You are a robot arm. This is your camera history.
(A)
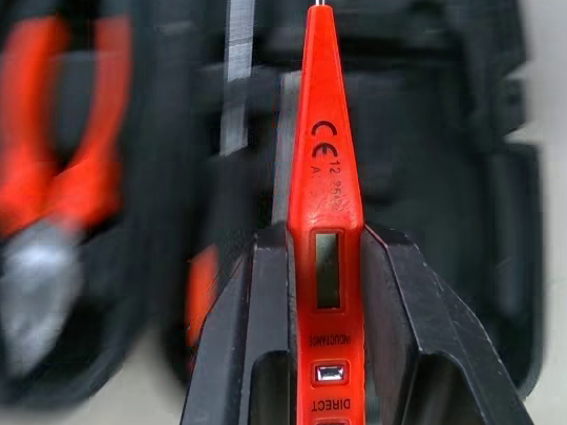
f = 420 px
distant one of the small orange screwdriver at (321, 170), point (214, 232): Point (214, 232)
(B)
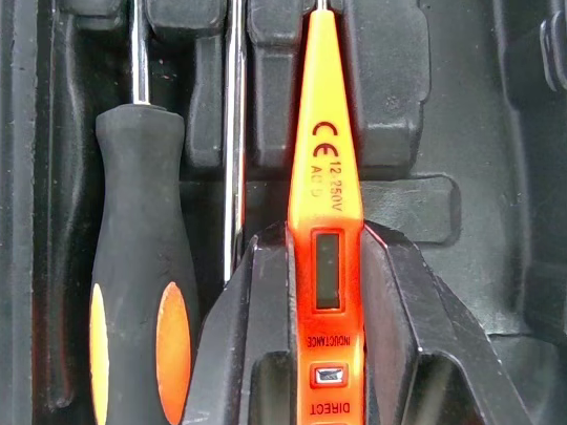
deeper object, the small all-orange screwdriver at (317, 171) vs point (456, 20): Point (456, 20)
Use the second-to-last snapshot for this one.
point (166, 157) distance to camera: 15.2 cm
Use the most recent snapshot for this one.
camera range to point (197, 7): 9.3 cm
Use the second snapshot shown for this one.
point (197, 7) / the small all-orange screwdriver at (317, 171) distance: 4.6 cm
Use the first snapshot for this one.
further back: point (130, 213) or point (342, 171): Point (130, 213)
